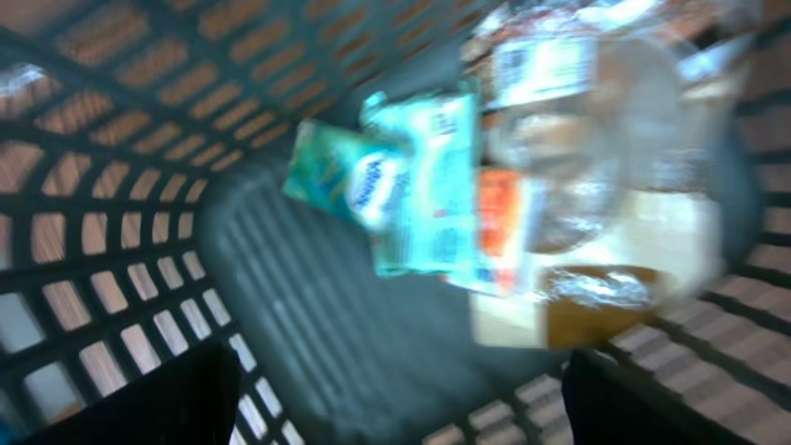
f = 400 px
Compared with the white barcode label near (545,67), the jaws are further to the left in the image.
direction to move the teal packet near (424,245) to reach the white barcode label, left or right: right
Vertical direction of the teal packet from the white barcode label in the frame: down
